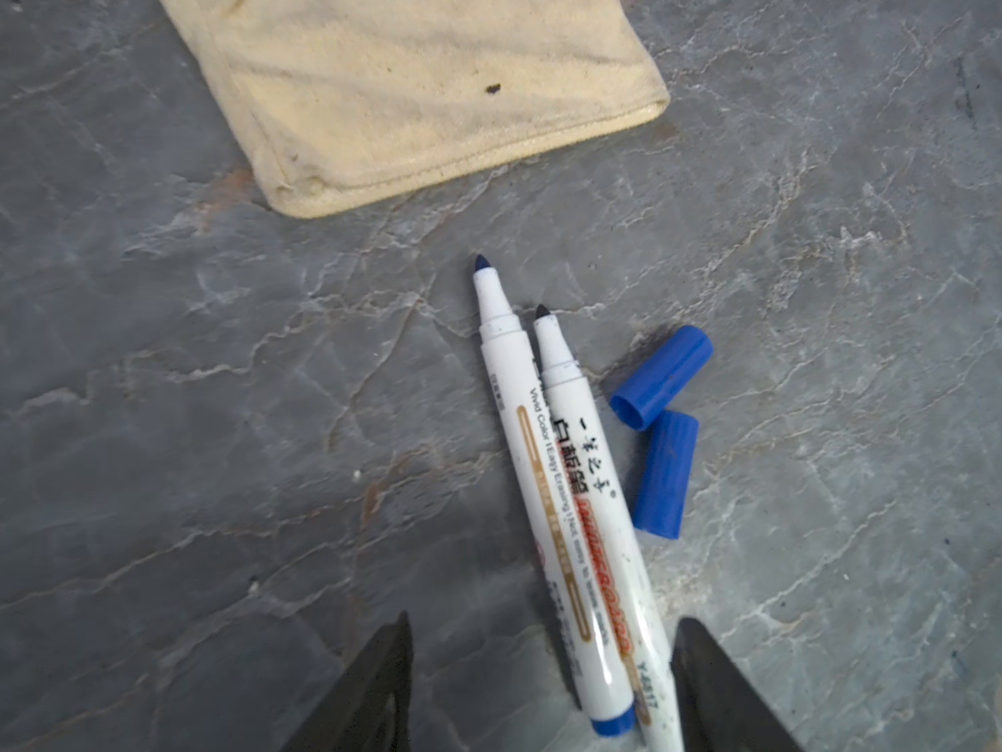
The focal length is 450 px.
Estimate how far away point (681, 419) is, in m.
0.134
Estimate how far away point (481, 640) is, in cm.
12.2
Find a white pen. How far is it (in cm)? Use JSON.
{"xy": [600, 676], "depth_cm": 11.6}
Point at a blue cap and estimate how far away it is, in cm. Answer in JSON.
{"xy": [680, 357], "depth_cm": 13.6}
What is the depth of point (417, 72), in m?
0.132
